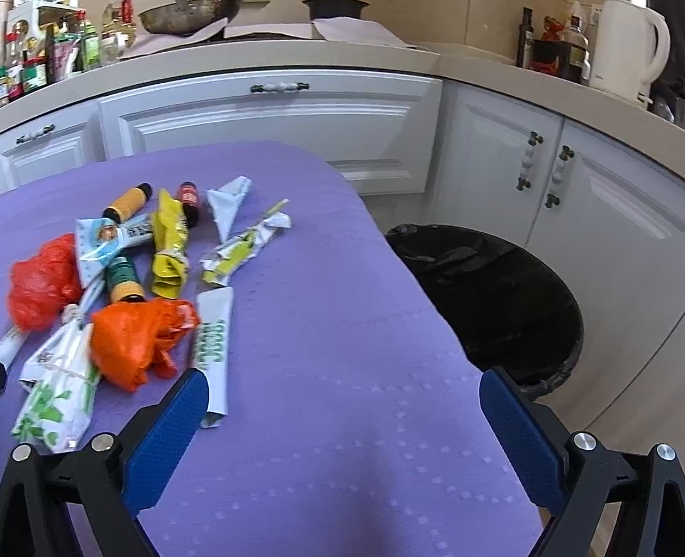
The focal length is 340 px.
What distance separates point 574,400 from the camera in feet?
1.62

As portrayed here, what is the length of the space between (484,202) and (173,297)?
2.223 ft

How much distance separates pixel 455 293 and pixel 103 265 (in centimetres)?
44.0

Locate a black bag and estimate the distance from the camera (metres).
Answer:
(497, 296), 0.444 metres

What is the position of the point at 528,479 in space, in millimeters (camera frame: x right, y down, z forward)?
(51, 55, 69)

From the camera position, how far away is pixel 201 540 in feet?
0.30

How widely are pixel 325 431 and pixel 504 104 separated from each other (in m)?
0.68

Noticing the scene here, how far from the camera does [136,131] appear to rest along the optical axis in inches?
21.59

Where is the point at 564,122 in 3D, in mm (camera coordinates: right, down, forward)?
(381, -269, 438)

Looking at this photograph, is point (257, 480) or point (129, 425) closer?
point (129, 425)

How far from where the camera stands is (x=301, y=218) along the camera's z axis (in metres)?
0.28

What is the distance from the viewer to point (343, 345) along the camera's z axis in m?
0.18

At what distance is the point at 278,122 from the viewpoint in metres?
0.64

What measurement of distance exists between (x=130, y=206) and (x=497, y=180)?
0.66 m

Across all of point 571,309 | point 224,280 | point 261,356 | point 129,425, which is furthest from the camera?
point 571,309

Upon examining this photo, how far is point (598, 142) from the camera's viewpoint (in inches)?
14.99

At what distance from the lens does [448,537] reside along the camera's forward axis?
0.10 m

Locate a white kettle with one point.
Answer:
(627, 47)

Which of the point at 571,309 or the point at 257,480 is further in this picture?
the point at 571,309
